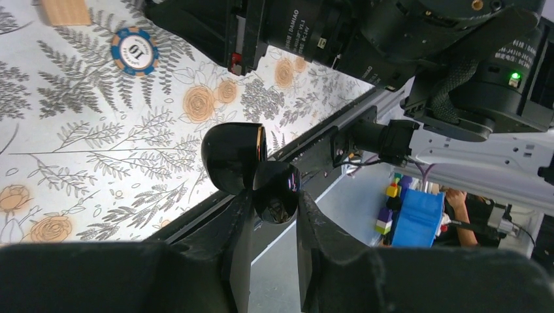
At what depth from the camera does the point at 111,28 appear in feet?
0.740

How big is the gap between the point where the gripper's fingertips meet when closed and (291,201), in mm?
25

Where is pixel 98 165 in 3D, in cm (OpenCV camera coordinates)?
(-15.7, 0.6, 24.4)

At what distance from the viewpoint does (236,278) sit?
0.083 meters

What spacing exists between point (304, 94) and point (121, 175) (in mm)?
291

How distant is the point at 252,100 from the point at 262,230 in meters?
0.207

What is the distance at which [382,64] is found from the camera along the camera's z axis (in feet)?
0.607

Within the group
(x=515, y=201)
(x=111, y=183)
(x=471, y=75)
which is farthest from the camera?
(x=515, y=201)

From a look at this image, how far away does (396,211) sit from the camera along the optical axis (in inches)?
36.82

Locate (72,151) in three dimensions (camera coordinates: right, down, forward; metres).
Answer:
(-0.168, -0.006, 0.227)

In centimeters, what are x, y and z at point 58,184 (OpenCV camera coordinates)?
(-17.8, 2.0, 22.5)

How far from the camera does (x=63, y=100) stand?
21.4 centimetres

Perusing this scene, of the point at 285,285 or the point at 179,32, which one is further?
the point at 285,285

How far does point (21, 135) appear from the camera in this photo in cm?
20.0

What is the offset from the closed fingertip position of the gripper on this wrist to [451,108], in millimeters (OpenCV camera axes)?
(115, -52, 33)

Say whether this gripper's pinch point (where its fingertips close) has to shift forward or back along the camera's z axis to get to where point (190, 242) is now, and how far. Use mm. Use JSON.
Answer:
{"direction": "back", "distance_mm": 71}

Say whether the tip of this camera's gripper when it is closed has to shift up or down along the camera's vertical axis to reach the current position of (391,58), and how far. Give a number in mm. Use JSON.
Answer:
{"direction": "up", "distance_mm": 76}

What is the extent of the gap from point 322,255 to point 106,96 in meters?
0.243

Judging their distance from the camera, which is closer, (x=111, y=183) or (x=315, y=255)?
(x=315, y=255)

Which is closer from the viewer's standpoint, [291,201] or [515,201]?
[291,201]

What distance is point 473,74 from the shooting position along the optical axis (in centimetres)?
17.5

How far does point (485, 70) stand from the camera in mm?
172

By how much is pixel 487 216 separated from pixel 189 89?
3.658 feet

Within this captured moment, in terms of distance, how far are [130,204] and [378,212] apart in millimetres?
810

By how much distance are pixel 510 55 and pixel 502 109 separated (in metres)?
0.033

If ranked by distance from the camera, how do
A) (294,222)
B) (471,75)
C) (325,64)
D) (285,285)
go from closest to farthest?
(471,75)
(325,64)
(294,222)
(285,285)

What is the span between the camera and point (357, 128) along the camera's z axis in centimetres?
59.7
